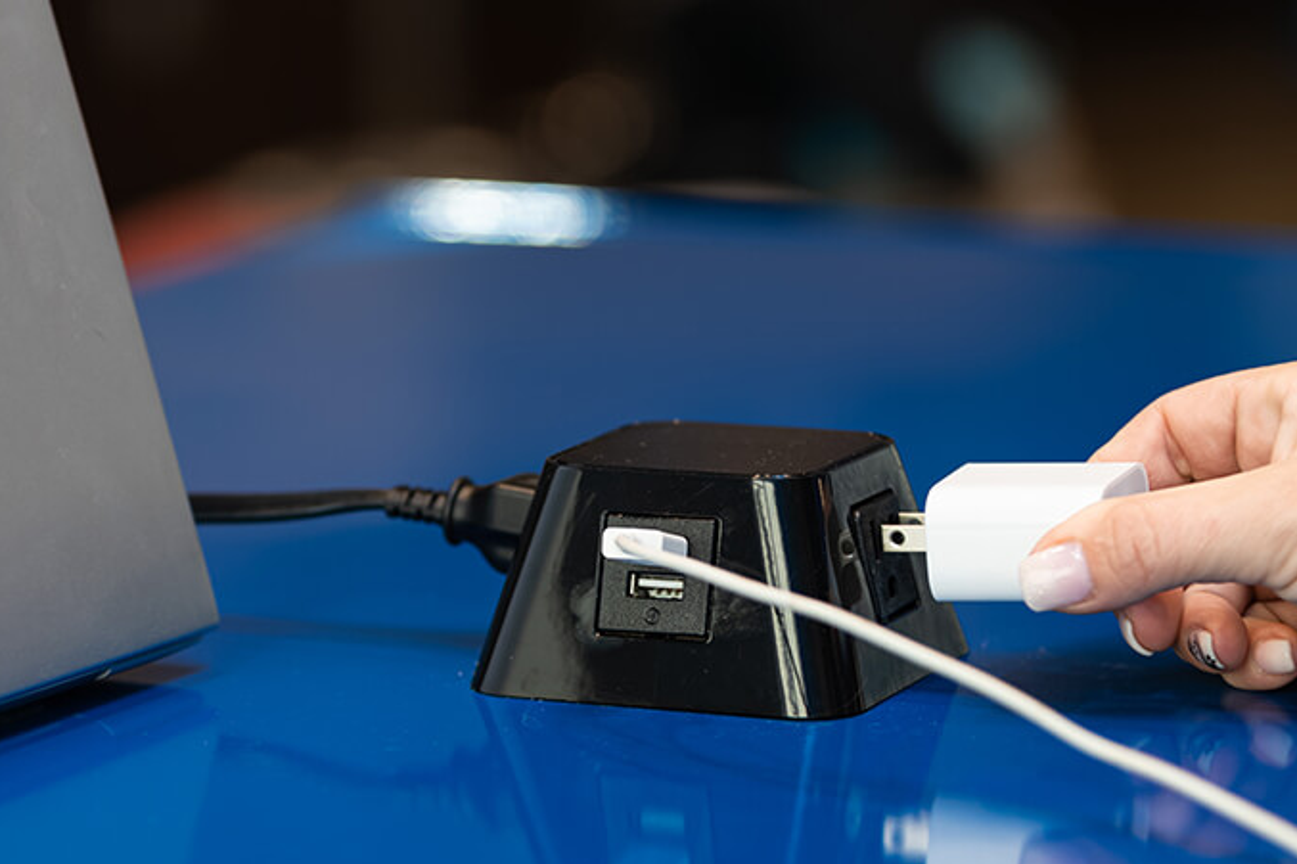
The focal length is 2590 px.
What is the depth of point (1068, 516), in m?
0.527
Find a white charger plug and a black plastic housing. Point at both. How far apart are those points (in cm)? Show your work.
White charger plug: at (1001, 522), depth: about 53.2 cm
Black plastic housing: at (734, 529), depth: about 52.9 cm
Gap across the image: about 5.5 cm
Depth gap = 53.2 - 52.9 = 0.3 cm
Total distance = sqrt(gap across the image^2 + depth gap^2) = sqrt(5.5^2 + 0.3^2) = 5.5 cm
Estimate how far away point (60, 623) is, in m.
0.539
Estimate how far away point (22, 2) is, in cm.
54.1
